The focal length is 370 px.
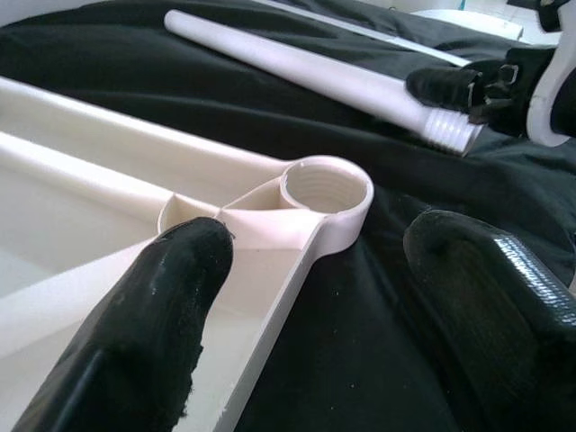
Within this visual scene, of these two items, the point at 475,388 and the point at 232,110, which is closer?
the point at 475,388

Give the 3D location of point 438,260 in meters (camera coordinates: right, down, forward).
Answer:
(0.036, 0.010, 0.086)

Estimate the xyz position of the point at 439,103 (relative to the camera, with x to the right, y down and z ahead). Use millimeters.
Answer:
(119, -90, 288)

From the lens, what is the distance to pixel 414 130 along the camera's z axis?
0.321 meters

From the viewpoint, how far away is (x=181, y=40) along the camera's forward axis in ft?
1.558

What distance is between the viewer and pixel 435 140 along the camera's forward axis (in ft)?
1.022

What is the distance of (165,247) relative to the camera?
0.075m

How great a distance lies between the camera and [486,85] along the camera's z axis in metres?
0.254

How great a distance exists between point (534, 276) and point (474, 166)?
274 mm

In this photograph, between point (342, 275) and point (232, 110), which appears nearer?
point (342, 275)

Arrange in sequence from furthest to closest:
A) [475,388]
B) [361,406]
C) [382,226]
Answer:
[382,226] → [361,406] → [475,388]

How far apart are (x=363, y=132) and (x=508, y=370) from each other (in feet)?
0.971

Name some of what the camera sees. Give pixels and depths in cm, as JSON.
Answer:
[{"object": "loose leg", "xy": [297, 67], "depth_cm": 37.9}]

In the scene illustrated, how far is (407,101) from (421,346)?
203 millimetres

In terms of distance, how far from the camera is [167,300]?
0.211 ft

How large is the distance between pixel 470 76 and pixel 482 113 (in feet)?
0.091

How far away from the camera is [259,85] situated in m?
0.404

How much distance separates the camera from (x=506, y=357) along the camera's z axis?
2.52 inches
